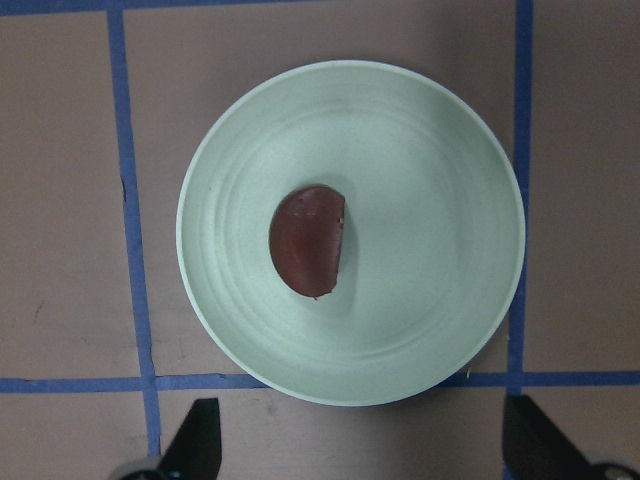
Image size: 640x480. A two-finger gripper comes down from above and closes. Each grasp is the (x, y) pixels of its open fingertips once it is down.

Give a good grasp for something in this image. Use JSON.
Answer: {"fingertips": [[254, 231], [359, 240]]}

